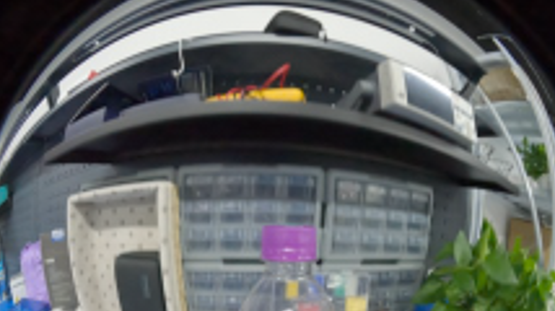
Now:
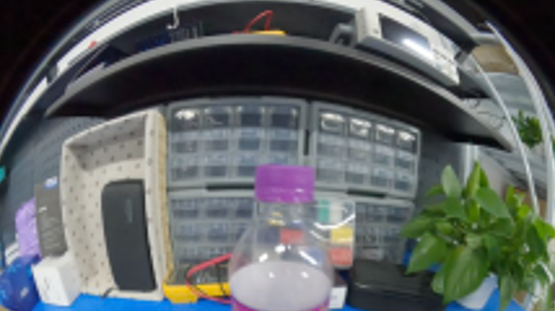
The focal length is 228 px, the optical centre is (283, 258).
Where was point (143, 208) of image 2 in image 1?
[161, 285]
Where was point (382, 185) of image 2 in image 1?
[395, 251]
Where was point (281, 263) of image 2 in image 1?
moved
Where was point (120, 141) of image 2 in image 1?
[130, 204]
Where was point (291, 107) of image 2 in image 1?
[308, 177]
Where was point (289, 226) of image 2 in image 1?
moved
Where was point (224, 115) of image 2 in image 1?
[238, 185]
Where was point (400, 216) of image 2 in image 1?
[411, 278]
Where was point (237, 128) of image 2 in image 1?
[252, 200]
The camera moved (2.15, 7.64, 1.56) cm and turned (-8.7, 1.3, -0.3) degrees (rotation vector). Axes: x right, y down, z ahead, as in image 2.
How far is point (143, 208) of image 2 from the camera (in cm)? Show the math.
In image 1: (161, 285)
Lens distortion: too large to triangulate
Depth by eye ~ 32.4 cm
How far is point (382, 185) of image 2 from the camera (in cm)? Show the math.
In image 1: (395, 251)
Lens distortion: too large to triangulate
Depth by eye ~ 45.0 cm
